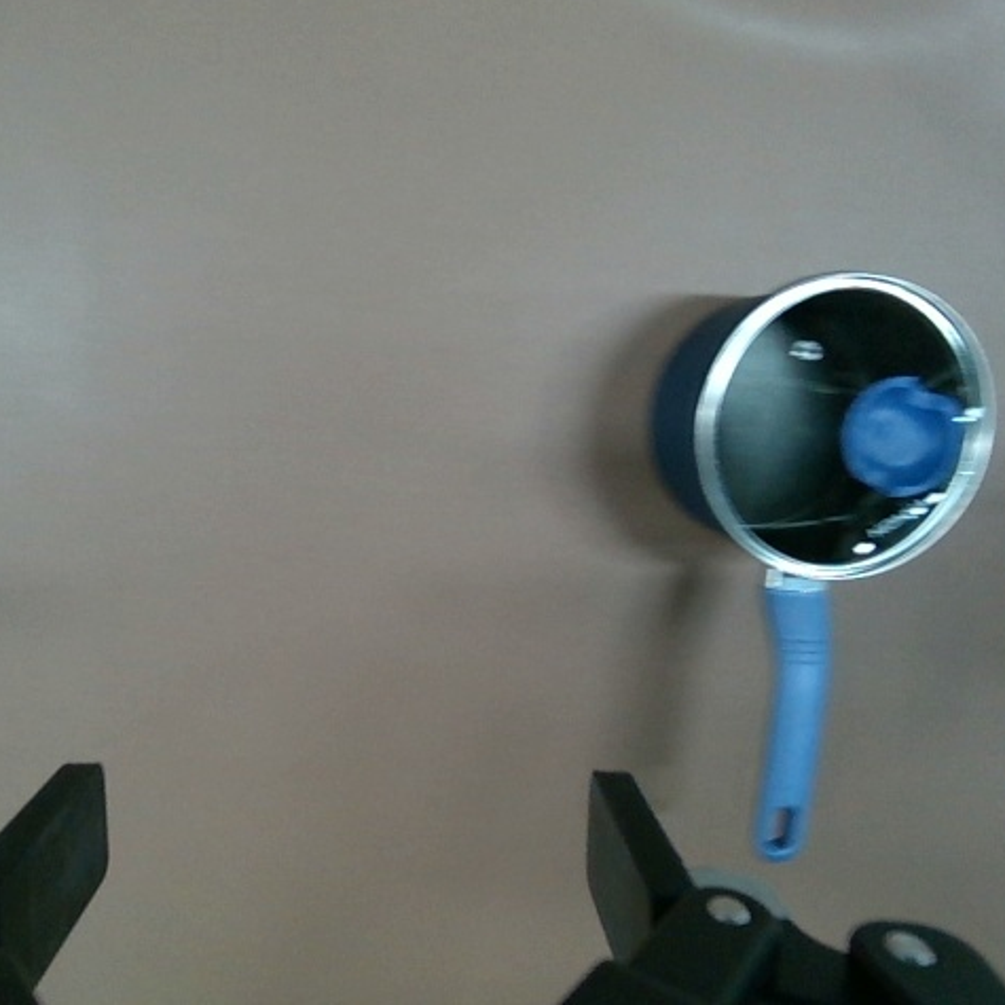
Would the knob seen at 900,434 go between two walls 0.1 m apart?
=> Yes.
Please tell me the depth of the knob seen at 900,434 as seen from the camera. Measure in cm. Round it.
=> 42 cm.
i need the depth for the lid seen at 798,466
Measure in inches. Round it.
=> 21 in.
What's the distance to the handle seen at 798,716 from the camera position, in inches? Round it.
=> 19 in.
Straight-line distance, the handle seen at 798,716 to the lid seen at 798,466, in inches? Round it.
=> 6 in.
